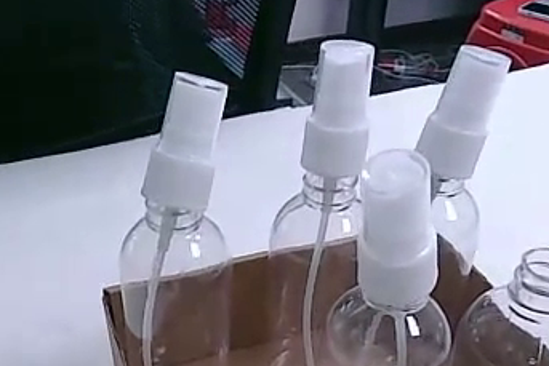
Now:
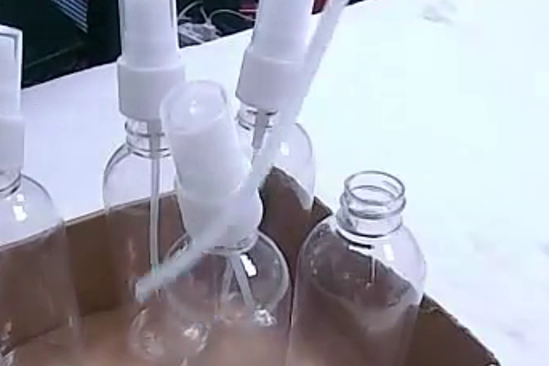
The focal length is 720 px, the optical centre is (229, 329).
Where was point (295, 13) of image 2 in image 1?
[485, 87]
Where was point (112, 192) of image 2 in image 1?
[280, 238]
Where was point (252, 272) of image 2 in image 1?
[415, 333]
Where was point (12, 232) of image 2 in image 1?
[185, 266]
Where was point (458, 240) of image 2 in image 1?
out of view
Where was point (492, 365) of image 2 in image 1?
out of view
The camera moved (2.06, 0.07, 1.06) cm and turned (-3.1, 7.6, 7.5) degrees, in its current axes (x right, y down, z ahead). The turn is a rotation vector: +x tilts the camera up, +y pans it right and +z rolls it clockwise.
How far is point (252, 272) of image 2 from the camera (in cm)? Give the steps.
Match in image 1: (415, 333)
Lens distortion: small
With the camera's turn undone = (415, 333) rotated by (3.1, -7.6, -7.5) degrees = (313, 277)
Disparity in x = 313 - 252 = 61 px
Pixels from centre = 313 - 229 = 84 px
Depth = (focal length * move right - pixels from centre * move ahead) / disparity = (720 * 2.06 - 84 * 1.06) / 61 = (1483.2 - 89.04) / 61 = 1394.16 / 61 = 22.9 cm
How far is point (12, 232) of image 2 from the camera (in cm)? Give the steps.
Match in image 1: (185, 266)
Lens distortion: small
With the camera's turn undone = (185, 266) rotated by (3.1, -7.6, -7.5) degrees = (77, 238)
Disparity in x = 77 - 12 = 65 px
Pixels from centre = 77 - 229 = -152 px
Depth = (focal length * move right - pixels from centre * move ahead) / disparity = (720 * 2.06 - (-152) * 1.06) / 65 = (1483.2 - (-161.12)) / 65 = 1644.32 / 65 = 25.3 cm
